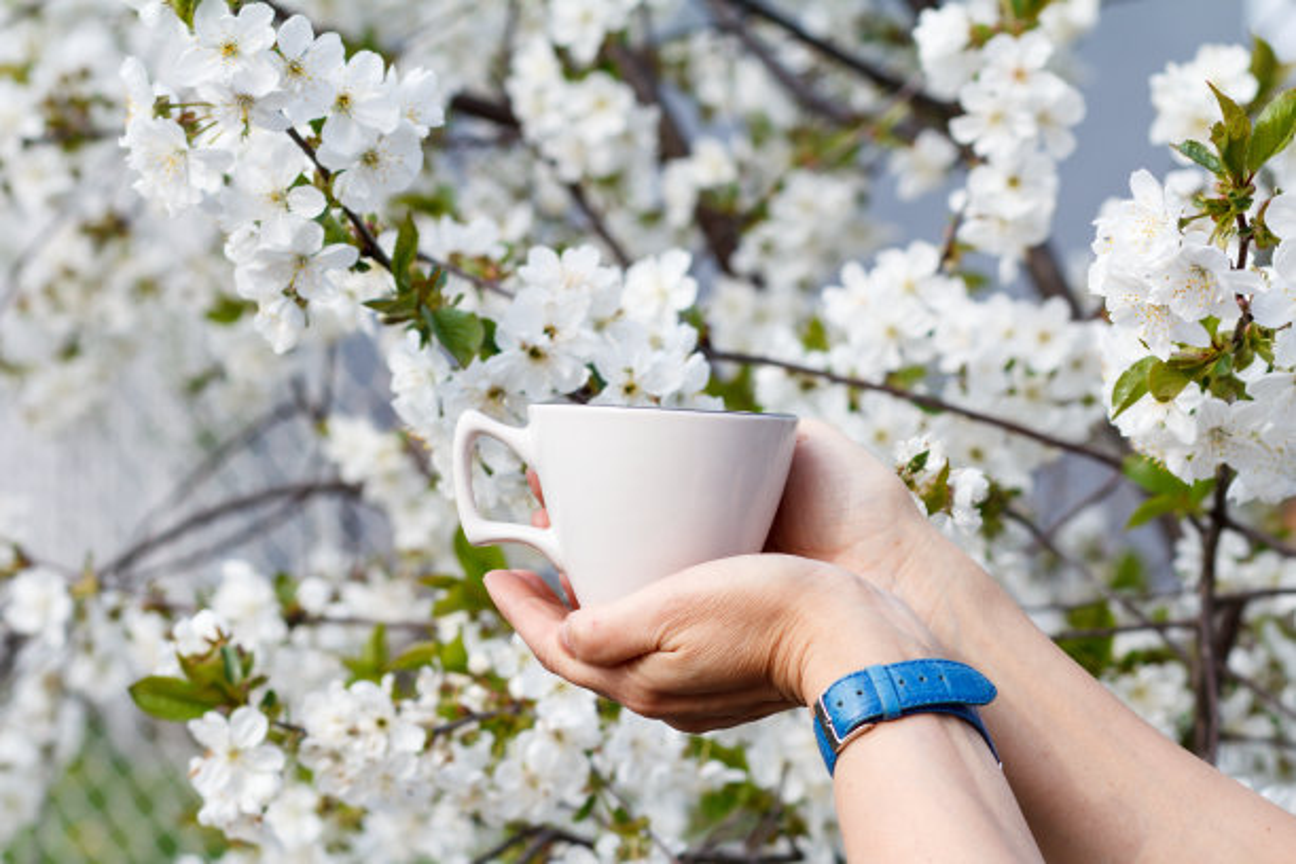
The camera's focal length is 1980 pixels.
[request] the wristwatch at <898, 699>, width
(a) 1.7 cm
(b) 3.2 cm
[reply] a
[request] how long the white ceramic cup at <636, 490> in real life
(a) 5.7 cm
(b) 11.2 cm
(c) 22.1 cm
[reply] b
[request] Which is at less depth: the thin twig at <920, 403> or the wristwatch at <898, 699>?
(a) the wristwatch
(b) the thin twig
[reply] a
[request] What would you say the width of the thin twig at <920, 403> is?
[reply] 0.6 cm
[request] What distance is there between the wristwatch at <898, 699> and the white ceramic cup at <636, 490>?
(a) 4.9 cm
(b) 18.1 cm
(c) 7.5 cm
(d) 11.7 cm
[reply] d
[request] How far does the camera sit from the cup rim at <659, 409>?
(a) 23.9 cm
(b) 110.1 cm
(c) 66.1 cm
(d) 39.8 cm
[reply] c
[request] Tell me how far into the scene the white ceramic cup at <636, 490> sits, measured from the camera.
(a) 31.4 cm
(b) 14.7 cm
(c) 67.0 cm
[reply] c
